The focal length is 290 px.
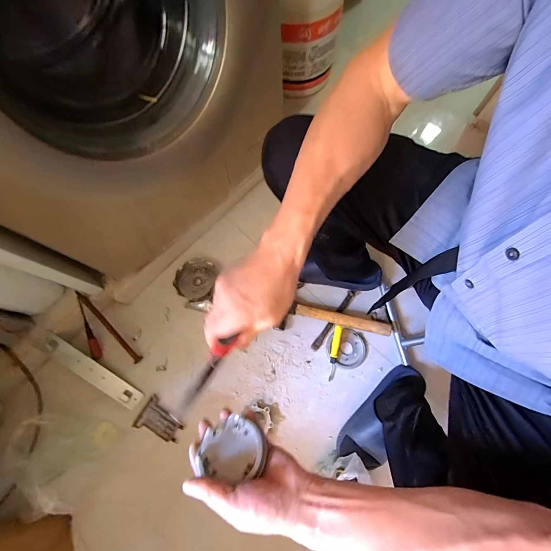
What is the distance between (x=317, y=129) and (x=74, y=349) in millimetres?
781

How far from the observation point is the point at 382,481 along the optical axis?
1.980 feet

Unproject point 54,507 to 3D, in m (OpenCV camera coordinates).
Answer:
(-0.400, 0.421, 0.527)

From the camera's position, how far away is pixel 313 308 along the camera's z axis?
0.779 metres

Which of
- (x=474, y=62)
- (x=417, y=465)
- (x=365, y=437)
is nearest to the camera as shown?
(x=474, y=62)

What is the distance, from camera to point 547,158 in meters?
0.204

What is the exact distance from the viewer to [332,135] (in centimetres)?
31.6

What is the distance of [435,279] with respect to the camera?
0.416 metres

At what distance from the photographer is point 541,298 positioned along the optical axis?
0.690 feet

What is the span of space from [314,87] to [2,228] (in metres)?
0.974

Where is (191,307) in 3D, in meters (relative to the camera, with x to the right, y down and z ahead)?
(-0.237, 0.092, 0.815)

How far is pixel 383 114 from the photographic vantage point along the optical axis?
1.056 ft

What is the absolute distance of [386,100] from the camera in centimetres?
31.6

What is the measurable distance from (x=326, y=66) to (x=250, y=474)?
1.134m

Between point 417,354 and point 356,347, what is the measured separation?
0.523ft

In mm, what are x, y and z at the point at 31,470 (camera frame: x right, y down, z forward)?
(-520, 418, 623)

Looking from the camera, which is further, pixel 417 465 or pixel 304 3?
pixel 304 3

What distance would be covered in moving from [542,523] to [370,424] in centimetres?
43.0

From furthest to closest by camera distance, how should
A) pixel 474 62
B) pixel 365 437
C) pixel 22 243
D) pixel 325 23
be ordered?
pixel 325 23 → pixel 365 437 → pixel 22 243 → pixel 474 62

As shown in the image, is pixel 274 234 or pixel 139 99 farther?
pixel 139 99

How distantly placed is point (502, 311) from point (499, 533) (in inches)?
7.53

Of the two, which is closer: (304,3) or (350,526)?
(350,526)

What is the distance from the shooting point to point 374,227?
17.26 inches
